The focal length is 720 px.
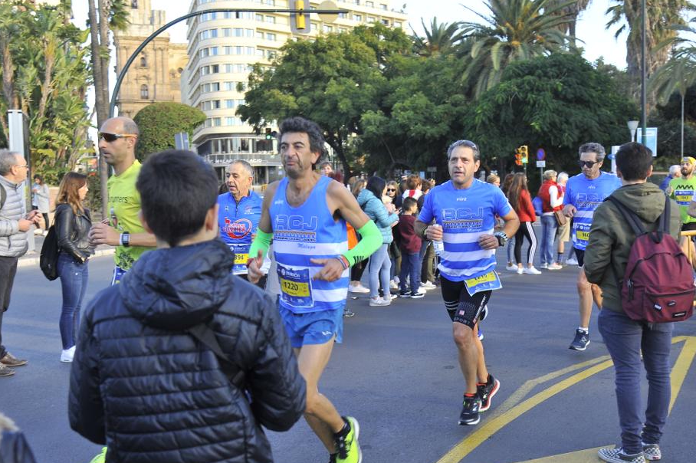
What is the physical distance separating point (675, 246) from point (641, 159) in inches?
20.6

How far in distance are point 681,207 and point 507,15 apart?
97.8 ft

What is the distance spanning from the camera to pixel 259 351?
1976 mm

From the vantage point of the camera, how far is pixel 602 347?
272 inches

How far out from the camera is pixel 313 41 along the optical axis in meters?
48.6

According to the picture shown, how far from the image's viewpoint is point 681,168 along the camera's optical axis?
10.3 metres

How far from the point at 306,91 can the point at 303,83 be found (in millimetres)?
672

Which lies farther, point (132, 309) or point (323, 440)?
point (323, 440)

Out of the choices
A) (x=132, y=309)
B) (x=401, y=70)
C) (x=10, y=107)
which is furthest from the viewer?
(x=401, y=70)

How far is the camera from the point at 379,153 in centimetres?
4619

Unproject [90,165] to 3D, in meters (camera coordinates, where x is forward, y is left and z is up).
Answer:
(37.20, 13.25, 3.42)

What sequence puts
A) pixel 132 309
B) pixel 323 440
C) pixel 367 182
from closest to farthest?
pixel 132 309, pixel 323 440, pixel 367 182

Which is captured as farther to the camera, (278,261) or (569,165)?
(569,165)

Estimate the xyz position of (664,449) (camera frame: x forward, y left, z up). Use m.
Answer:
(4.26, -1.87, -1.29)

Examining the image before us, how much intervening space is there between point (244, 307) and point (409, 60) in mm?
47148

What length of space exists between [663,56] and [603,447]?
137 ft

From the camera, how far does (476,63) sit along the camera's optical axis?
3859cm

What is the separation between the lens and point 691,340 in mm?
7067

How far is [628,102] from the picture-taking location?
35302mm

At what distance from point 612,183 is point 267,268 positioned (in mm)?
3502

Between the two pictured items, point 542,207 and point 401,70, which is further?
point 401,70

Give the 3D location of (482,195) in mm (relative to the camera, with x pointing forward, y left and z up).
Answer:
(5017, -938, 254)

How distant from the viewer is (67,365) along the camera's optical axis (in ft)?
22.0
